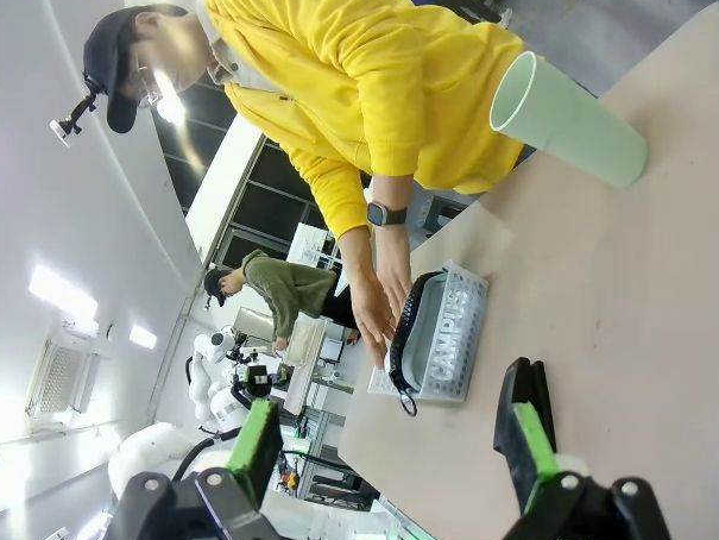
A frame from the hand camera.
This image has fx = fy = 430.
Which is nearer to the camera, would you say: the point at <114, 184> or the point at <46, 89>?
the point at <46, 89>
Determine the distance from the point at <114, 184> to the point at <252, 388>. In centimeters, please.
249.6 cm
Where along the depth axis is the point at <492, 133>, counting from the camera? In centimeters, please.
72.4 cm
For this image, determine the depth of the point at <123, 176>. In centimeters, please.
290.8 cm
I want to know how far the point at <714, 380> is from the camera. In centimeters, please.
22.3 cm
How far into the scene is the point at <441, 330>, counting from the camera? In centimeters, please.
60.5 cm
